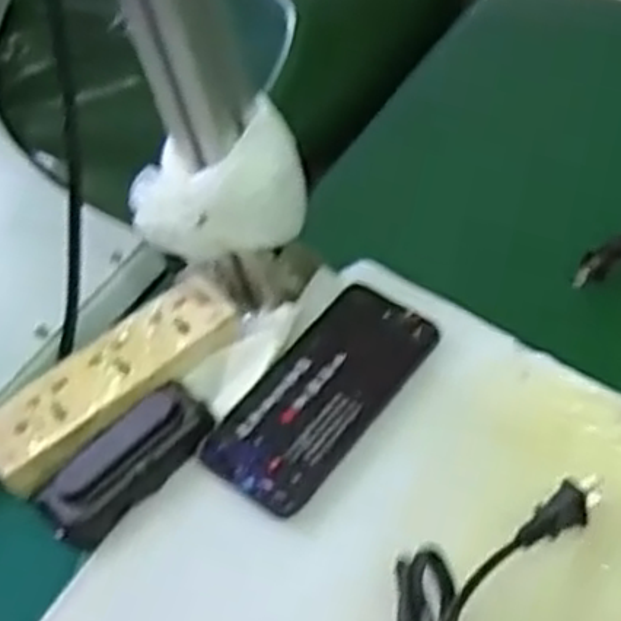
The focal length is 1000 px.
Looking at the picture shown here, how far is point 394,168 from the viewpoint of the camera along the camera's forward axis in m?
0.803

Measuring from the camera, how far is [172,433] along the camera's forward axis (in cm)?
61.6

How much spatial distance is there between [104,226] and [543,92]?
0.373 metres

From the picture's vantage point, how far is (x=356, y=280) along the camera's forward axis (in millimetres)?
672

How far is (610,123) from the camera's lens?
2.677ft

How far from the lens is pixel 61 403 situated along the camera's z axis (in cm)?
65.4

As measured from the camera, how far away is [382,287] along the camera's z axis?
663mm

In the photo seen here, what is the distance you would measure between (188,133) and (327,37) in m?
0.338

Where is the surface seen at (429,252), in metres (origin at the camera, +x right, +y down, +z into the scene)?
(0.097, -0.047, 0.810)

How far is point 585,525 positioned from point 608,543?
0.049ft

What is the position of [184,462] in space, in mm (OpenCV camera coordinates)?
(-73, 88, 617)

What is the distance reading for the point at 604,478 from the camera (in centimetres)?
56.2

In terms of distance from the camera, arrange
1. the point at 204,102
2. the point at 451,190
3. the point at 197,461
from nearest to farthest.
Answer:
the point at 204,102 < the point at 197,461 < the point at 451,190

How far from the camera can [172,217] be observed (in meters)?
0.592

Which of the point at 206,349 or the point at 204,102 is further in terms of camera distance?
the point at 206,349

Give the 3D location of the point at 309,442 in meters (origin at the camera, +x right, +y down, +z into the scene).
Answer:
(0.001, 0.077, 0.607)

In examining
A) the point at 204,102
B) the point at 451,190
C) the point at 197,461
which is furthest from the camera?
the point at 451,190

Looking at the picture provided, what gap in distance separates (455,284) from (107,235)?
27.9 centimetres

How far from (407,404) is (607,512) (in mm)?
133

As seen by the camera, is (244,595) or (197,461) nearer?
(244,595)

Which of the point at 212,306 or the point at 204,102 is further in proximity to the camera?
the point at 212,306

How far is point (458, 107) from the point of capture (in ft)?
2.651

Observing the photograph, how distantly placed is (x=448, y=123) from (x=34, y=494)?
0.419 meters
